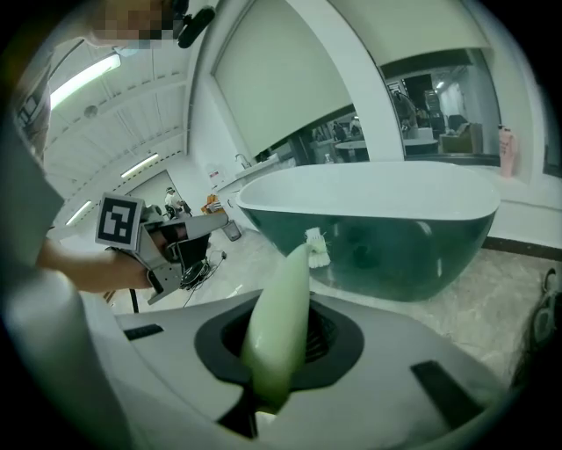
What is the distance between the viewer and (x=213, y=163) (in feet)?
8.63

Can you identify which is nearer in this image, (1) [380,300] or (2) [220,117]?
(1) [380,300]

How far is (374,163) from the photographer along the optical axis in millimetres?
651

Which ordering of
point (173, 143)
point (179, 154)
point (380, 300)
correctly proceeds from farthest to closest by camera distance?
point (179, 154)
point (173, 143)
point (380, 300)

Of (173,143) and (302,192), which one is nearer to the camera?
(302,192)

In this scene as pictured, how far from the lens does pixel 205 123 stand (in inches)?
74.50

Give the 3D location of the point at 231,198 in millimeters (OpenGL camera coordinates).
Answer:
(-578, 281, -1450)

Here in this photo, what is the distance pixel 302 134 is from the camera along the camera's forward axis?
1.28 m

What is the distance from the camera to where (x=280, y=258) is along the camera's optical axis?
3.792 ft

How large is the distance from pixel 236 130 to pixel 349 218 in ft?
6.62

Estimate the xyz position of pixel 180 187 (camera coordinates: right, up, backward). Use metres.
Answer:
(-4.016, 1.390, -4.411)

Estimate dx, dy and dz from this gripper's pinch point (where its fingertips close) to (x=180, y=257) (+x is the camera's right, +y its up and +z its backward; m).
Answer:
(-0.146, 0.001, -0.062)

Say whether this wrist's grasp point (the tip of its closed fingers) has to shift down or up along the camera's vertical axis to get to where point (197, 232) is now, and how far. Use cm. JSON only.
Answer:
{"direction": "up", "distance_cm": 3.9}

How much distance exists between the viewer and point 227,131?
1.57m

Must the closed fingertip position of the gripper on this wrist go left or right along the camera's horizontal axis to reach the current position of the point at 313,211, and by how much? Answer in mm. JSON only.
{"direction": "right", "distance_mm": 100}

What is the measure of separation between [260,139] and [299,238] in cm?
149.5

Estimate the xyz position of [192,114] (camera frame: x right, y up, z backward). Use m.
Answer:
(-1.951, 2.369, -2.086)

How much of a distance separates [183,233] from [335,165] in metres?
0.94

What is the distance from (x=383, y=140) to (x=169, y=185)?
622.7 cm

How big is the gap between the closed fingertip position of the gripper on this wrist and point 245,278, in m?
1.12

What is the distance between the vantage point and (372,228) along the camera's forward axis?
29.8 cm

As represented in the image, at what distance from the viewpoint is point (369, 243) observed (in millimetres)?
335

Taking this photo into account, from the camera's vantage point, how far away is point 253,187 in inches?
36.47

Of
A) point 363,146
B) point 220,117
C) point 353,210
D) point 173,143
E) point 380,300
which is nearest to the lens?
point 353,210

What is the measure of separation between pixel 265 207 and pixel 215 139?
229.9cm

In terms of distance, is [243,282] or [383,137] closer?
[383,137]

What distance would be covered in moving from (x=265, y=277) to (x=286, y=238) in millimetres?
603
